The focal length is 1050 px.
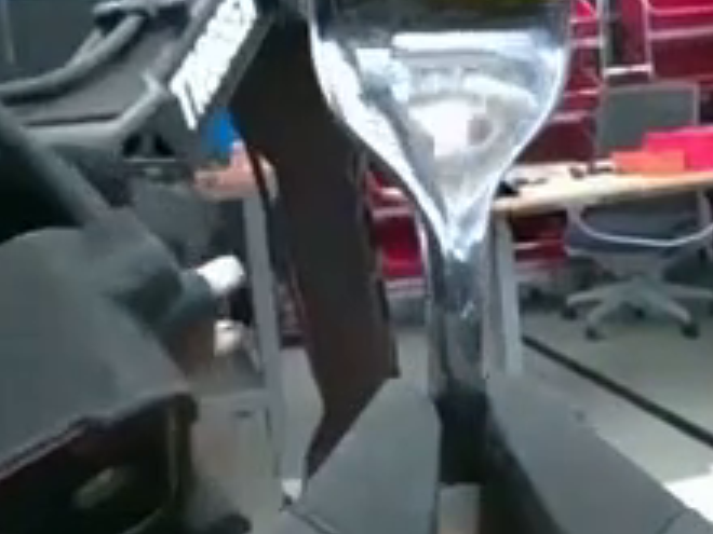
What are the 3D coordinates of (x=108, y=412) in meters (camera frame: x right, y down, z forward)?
(-0.039, 0.023, 0.162)

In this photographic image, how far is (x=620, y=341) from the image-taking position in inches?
153.64

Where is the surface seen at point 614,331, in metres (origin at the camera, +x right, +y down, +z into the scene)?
(0.973, 0.244, 3.997)

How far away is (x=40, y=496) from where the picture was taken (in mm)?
161

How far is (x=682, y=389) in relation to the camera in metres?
3.353

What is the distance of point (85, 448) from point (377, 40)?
86mm

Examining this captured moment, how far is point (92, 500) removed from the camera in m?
0.167

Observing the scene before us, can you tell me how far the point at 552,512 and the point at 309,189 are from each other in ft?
1.465

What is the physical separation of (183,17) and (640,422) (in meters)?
2.971

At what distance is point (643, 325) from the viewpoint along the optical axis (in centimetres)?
404.2

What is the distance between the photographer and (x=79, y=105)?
0.912 feet

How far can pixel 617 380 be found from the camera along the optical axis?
348.5 centimetres

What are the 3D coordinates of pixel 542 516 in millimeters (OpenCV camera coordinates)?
(13, 18, 75)

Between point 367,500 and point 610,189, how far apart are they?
319.0 cm

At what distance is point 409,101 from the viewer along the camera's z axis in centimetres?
10.8

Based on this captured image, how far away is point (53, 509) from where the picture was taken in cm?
16.4
